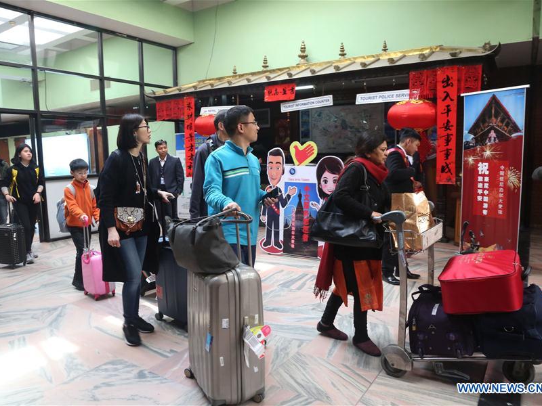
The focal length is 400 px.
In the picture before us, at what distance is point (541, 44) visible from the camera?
5.79m

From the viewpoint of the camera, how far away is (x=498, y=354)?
2.09 metres

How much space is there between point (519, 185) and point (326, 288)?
2.49 meters

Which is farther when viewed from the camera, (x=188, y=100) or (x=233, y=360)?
(x=188, y=100)

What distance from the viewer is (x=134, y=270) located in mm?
2696

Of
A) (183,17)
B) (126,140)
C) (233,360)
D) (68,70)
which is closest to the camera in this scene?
(233,360)

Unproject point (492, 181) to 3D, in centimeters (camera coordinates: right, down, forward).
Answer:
(225, -22, 416)

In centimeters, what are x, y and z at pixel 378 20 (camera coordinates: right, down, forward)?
(169, -289, 642)

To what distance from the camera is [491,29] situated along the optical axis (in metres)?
5.64

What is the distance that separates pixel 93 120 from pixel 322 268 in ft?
19.9

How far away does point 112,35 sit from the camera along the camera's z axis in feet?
24.6

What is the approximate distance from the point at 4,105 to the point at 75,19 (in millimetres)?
1994

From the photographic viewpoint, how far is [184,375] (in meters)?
2.38

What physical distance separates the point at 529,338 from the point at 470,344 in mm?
269

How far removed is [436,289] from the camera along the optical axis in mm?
2396

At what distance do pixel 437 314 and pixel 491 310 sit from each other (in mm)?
266

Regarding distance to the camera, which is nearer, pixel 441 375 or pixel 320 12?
pixel 441 375

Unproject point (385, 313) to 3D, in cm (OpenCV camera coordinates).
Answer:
(93, 90, 330)

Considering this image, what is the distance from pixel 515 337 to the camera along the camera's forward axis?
2042mm

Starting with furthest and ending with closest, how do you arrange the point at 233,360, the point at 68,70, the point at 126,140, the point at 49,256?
1. the point at 68,70
2. the point at 49,256
3. the point at 126,140
4. the point at 233,360

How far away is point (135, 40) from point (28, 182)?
4125 mm

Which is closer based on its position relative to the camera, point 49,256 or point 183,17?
point 49,256

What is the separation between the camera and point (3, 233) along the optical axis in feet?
15.7
